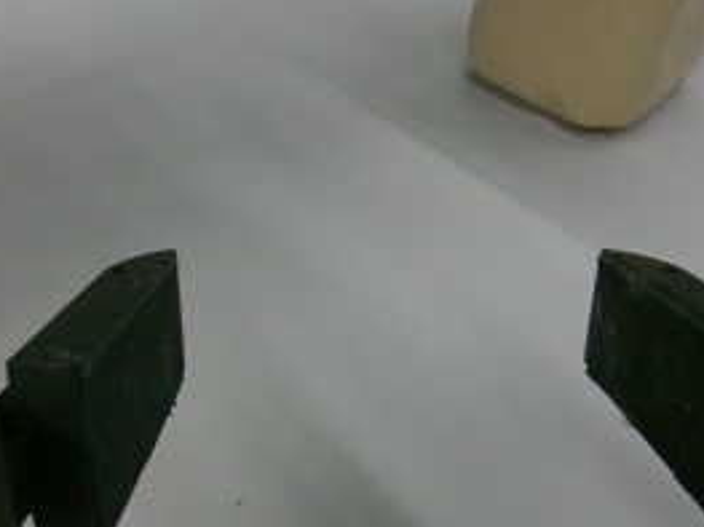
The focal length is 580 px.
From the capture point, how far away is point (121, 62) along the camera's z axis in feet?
0.924

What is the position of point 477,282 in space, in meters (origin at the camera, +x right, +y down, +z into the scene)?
(0.041, 0.006, 0.191)

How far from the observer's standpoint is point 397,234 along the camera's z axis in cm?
20.5

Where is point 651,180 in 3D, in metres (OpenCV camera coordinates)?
(0.113, -0.032, 0.222)

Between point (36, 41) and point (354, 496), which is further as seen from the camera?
point (36, 41)

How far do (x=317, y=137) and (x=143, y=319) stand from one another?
17.3 centimetres

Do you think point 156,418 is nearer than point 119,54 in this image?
Yes

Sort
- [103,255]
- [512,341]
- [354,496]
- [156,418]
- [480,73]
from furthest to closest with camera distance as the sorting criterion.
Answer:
[480,73] → [103,255] → [512,341] → [354,496] → [156,418]

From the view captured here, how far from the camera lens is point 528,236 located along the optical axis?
0.668 ft

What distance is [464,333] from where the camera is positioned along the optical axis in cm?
17.8

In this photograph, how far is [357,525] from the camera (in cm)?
14.3

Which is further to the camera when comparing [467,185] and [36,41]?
[36,41]

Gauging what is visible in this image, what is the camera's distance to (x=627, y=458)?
15.3 cm

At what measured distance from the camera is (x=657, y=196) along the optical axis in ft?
0.709

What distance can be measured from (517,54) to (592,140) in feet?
0.152

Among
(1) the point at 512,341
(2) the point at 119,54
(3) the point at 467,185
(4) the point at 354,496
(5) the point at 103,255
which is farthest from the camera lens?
(2) the point at 119,54

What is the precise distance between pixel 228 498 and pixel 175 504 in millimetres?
13

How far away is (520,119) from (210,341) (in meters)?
0.159

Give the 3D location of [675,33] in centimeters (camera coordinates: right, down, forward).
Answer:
(11.5, -8.2, 20.7)

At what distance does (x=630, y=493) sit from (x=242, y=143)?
0.597 ft

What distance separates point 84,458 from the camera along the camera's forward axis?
65mm

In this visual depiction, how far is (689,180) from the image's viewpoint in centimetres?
22.2
